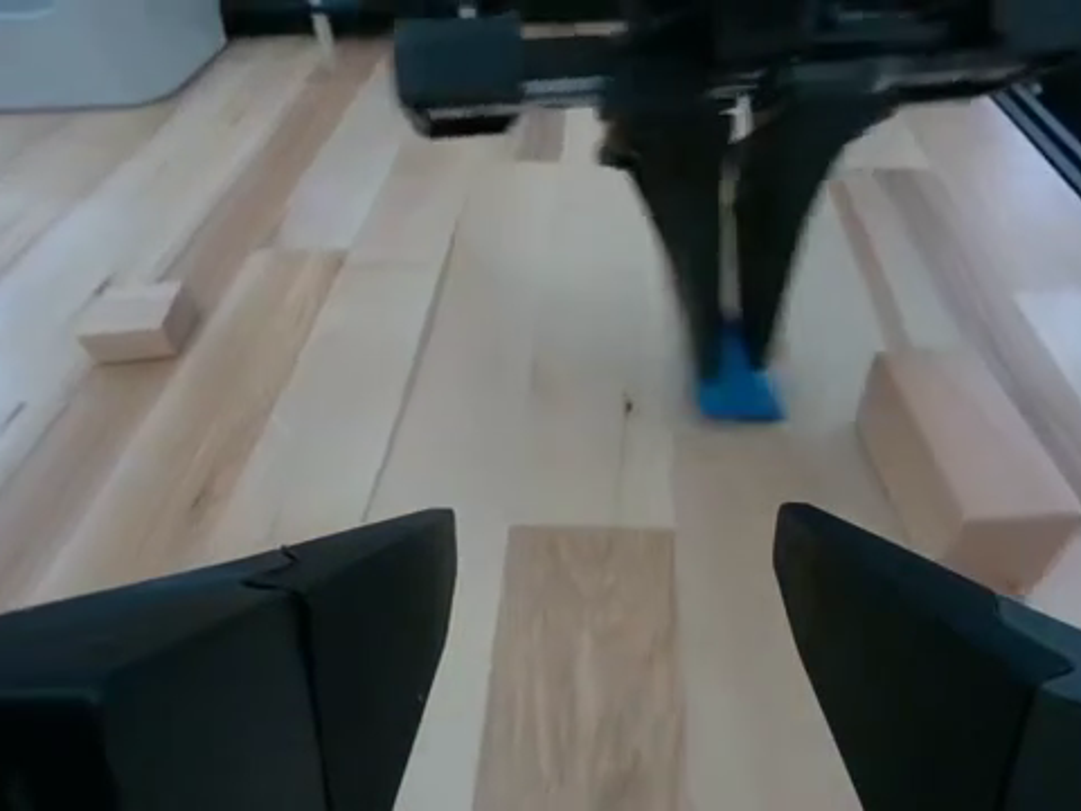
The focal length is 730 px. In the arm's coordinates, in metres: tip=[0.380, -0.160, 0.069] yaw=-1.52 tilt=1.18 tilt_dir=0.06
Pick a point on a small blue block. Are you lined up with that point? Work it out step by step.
Small blue block: pixel (739, 393)
Where the gripper would land if lowered straight down: (600, 758)
Gap right in the picture ≈ 0.049 m
Gap up in the picture ≈ 0.106 m
Picture right, in the arm's axes = (cos(yaw), sin(yaw)) = (cos(-1.52), sin(-1.52)) = (0.051, -0.999)
Picture up, in the arm's axes = (-sin(yaw), cos(yaw)) = (0.999, 0.051)
Move = gap right · picture right + gap up · picture up = 0.049 · (0.051, -0.999) + 0.106 · (0.999, 0.051) = (0.108, -0.044) m
Goal = tip + move = (0.380, -0.160) + (0.108, -0.044) = (0.488, -0.204) m
Length of the move = √(0.108² + (-0.044)²) = 0.117 m
Lined up (within 0.02 m)? 0.117 ≥ 0.02, so no
